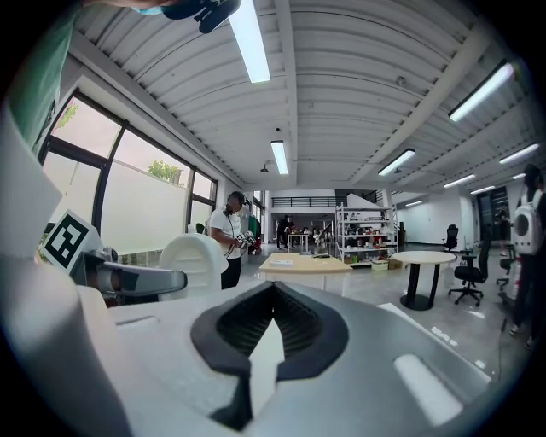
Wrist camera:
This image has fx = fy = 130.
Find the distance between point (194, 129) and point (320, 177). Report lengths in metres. about 3.673 m
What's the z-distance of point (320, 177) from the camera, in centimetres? about 398.4 cm
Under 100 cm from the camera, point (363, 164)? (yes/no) no
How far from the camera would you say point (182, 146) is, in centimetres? about 184.7 cm
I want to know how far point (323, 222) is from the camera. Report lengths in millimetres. about 5376 mm
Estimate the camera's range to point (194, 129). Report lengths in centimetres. about 177.3 cm
